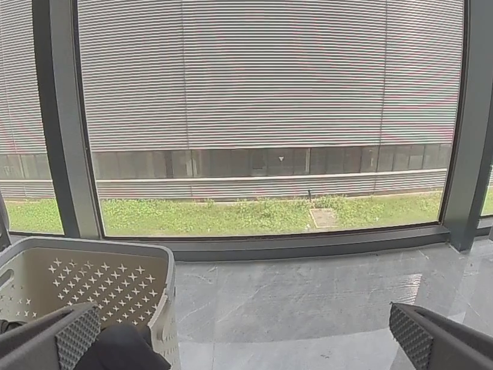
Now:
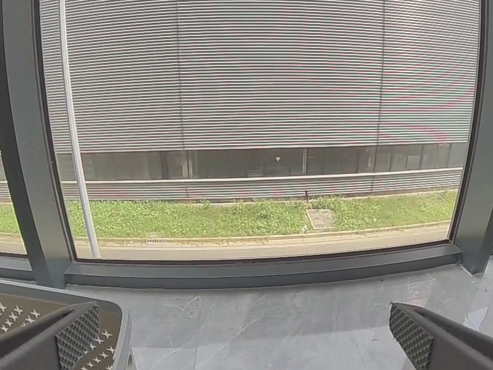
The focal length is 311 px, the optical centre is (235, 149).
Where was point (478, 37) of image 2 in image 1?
[461, 41]
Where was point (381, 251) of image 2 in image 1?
[376, 231]
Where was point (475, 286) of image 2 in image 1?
[462, 262]
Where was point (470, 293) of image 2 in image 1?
[458, 268]
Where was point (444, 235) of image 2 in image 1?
[434, 218]
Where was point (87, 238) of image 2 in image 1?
[114, 218]
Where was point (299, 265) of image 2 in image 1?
[303, 241]
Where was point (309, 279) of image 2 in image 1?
[312, 253]
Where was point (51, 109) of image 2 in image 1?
[87, 101]
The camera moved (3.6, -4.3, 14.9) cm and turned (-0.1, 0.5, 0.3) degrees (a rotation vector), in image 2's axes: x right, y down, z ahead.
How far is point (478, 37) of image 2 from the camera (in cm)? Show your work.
Same point in image 1: (461, 41)
Lens distortion: too large to triangulate
Estimated depth ≈ 85.1 cm
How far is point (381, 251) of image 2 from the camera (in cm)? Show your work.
Same point in image 1: (376, 231)
Lens distortion: too large to triangulate
Estimated depth ≈ 105.0 cm
